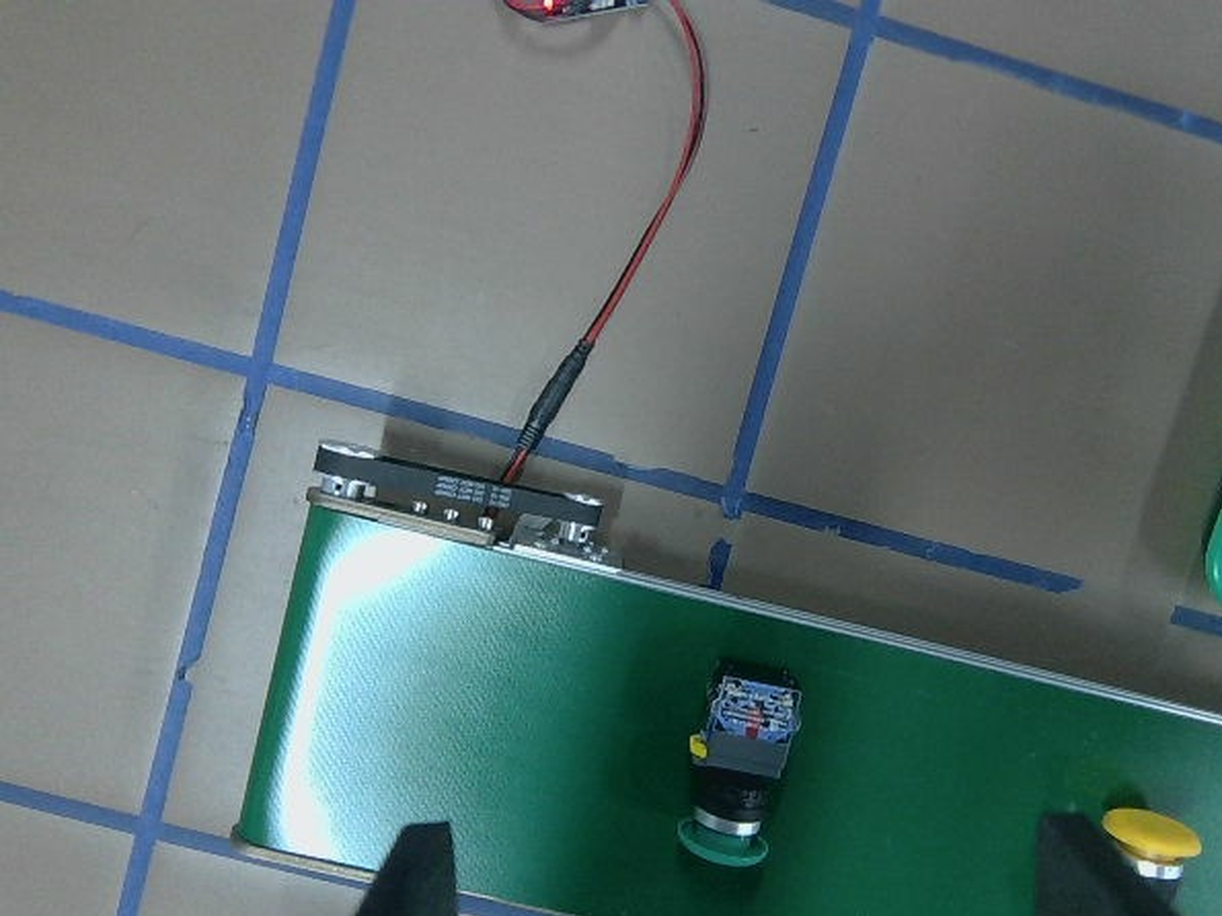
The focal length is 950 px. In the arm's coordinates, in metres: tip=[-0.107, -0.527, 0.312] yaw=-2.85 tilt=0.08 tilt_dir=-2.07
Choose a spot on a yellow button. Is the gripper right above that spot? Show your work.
Yellow button: pixel (1153, 836)
Going straight down, the gripper lands at: (662, 600)
Error right in the picture ≈ 0.210 m
Error up in the picture ≈ -0.107 m
Picture right, in the arm's axes = (cos(yaw), sin(yaw)) = (cos(-2.85), sin(-2.85)) = (-0.958, -0.287)
Picture up, in the arm's axes = (-sin(yaw), cos(yaw)) = (0.287, -0.958)
Move = error right * picture right + error up * picture up = 0.210 * (-0.958, -0.287) + (-0.107) * (0.287, -0.958) = (-0.232, 0.042) m
Goal = tip + move = (-0.107, -0.527) + (-0.232, 0.042) = (-0.339, -0.485) m
Length of the move = sqrt((-0.232)^2 + 0.042^2) = 0.236 m
Lined up (within 0.02 m)? 0.236 >= 0.02, so no
